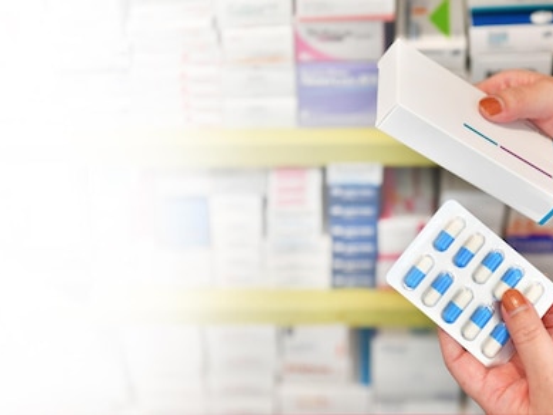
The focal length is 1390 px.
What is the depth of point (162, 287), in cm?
124.4
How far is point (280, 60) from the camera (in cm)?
111.0
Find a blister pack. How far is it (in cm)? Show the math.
Pixel: (468, 280)
Opposite edges: (417, 235), (513, 348)
Apparent span = √((513 - 417)² + (348 - 235)²) = 148 px
Real span ≈ 9.8 cm
Depth = focal length · real span / apparent span = 1390 · 9.8 / 148 = 92.0 cm
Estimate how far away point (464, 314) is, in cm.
90.8
